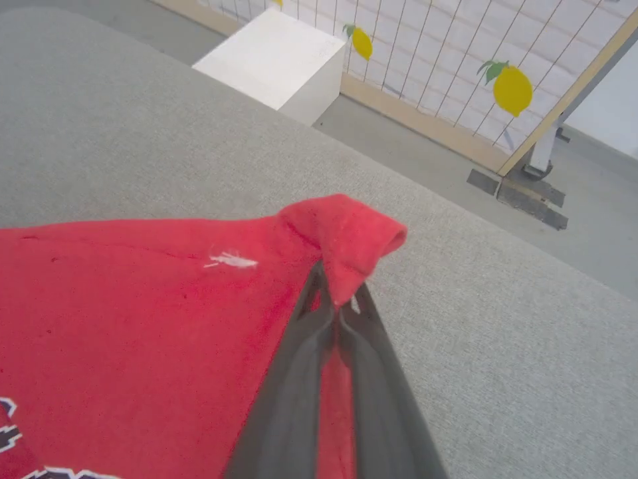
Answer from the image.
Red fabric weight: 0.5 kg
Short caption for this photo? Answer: Gripper at a red cloth
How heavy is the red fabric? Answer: 0.5 kg
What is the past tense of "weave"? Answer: Wove
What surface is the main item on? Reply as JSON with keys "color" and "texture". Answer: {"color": "grey", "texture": "speckled"}
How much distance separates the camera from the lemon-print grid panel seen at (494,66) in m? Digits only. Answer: 0.612
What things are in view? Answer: A red cloth with white markings, dark gripper fingers, a grey surface, a white box-like object and a white grid panel with yellow lemon shapes.
